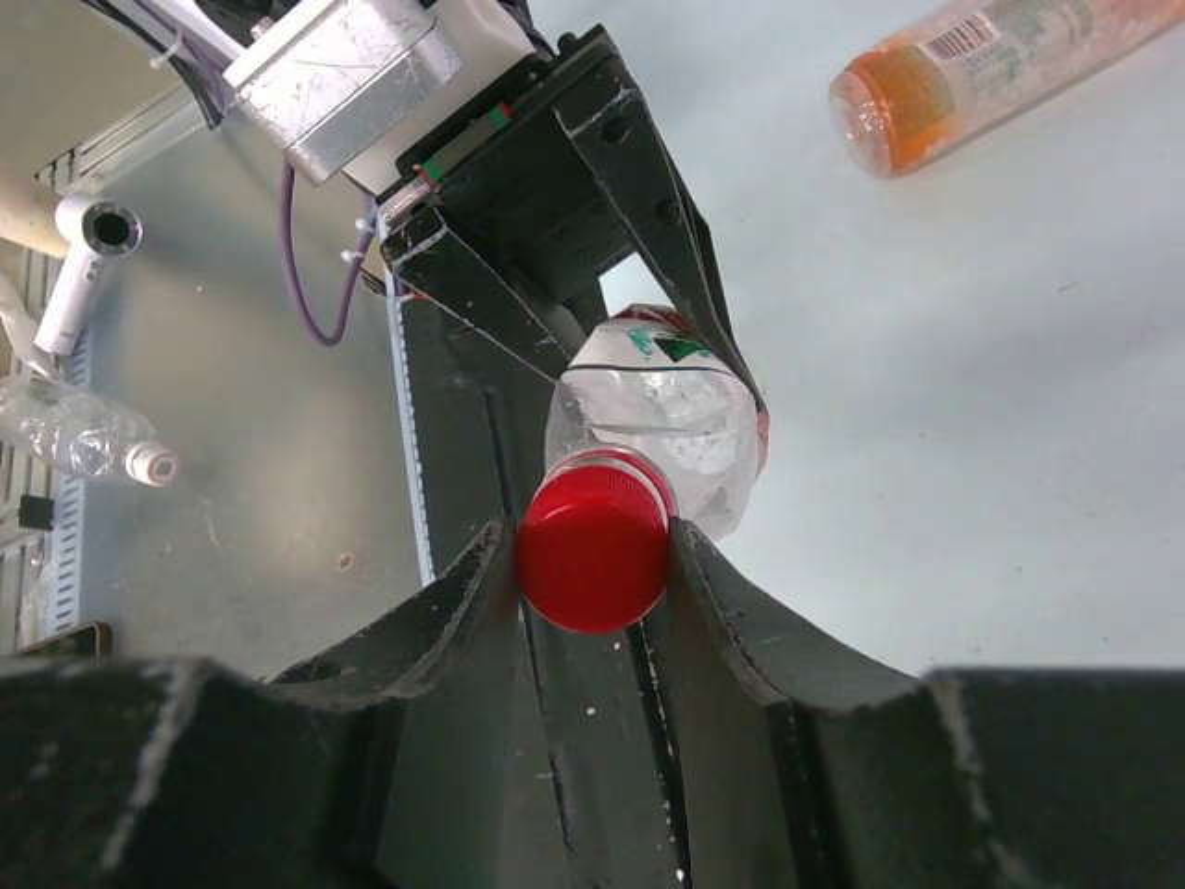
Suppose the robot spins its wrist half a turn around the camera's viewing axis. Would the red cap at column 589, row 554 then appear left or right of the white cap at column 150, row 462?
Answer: Left
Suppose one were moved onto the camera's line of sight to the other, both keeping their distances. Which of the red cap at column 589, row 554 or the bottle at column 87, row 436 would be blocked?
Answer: The bottle
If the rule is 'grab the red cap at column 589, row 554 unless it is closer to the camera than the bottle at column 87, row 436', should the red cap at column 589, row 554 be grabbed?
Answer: No
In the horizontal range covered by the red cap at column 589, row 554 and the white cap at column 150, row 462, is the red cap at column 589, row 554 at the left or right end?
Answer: Right
